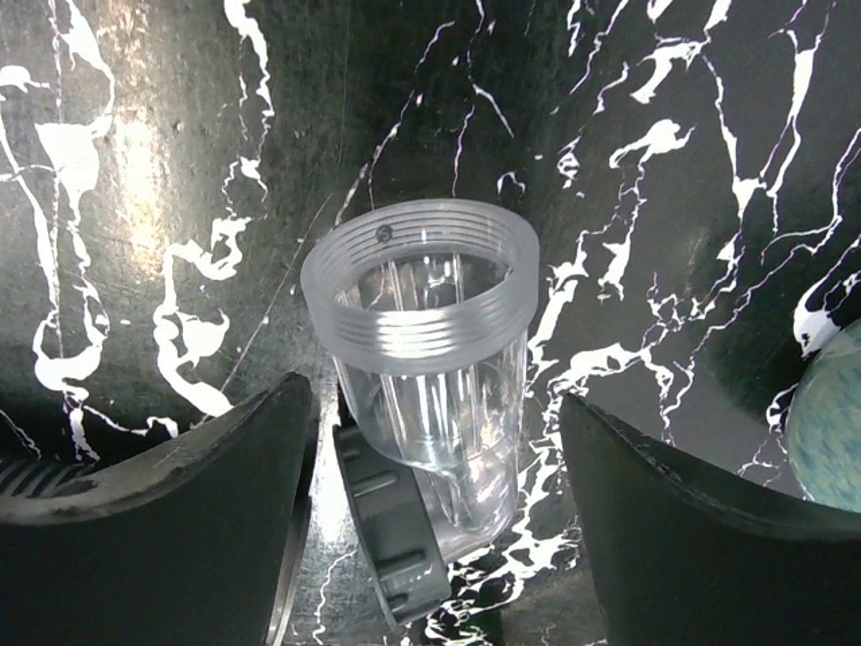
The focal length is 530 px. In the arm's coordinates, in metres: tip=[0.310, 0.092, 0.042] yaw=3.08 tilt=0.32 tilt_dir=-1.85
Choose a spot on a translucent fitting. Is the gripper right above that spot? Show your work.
Translucent fitting: pixel (423, 380)
Going straight down, the gripper lands at: (429, 397)
Offset right in the image ≈ -0.002 m
Offset up in the image ≈ 0.023 m
Image right, in the arm's axes = (cos(yaw), sin(yaw)) = (cos(3.08), sin(3.08)) = (-0.998, 0.062)
Image up, in the arm's axes = (-sin(yaw), cos(yaw)) = (-0.062, -0.998)
Move = offset right × image right + offset up × image up = -0.002 × (-0.998, 0.062) + 0.023 × (-0.062, -0.998) = (0.001, -0.023) m
Goal = tip + move = (0.310, 0.092) + (0.001, -0.023) = (0.311, 0.069) m
Length of the move = √(0.001² + (-0.023)²) = 0.023 m
Lined up (within 0.02 m)? 0.023 ≥ 0.02, so no
